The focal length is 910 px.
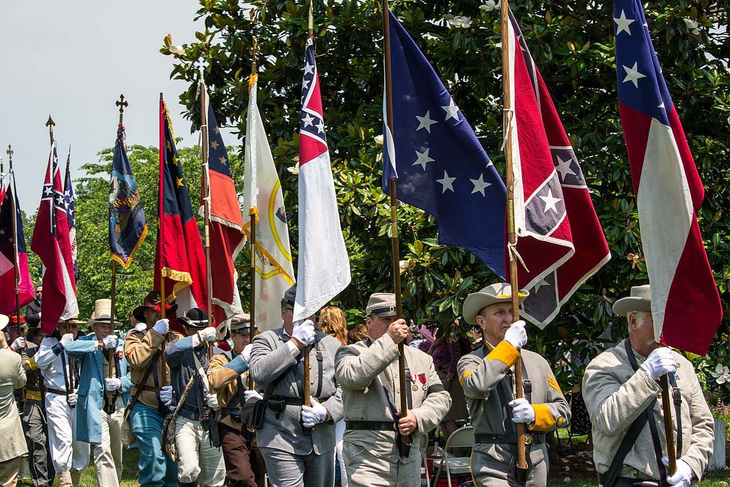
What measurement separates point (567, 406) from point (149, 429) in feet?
17.8

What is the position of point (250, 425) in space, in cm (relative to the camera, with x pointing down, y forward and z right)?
(154, 774, -98)

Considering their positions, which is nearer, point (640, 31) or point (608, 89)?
point (640, 31)

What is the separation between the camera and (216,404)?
9.78m

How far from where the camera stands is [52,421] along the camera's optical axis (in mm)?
11711

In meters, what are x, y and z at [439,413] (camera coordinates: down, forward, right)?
(1.28, 6.90, 0.56)

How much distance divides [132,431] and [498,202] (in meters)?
5.42

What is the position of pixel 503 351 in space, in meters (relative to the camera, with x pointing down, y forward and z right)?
(0.71, 5.98, 0.91)

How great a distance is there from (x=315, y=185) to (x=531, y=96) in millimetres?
1979

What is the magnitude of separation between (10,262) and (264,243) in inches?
217

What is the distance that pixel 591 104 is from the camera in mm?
11266

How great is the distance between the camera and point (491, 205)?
7.06 meters

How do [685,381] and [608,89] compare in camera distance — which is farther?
[608,89]

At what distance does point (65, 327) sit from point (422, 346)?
4.95 m

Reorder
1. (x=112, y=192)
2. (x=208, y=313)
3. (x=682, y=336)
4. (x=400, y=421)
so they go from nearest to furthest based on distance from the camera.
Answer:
(x=682, y=336)
(x=400, y=421)
(x=208, y=313)
(x=112, y=192)

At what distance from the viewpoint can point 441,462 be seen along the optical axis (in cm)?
888

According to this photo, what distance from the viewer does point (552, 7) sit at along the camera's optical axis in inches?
445

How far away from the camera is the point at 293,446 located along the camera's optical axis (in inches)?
296

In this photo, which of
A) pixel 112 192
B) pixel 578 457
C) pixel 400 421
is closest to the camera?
pixel 400 421

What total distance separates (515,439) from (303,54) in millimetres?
7213

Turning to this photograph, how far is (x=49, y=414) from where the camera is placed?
11.8 metres

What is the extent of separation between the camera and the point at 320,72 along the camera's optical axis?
1220 centimetres

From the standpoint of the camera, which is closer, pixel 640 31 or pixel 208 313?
pixel 640 31
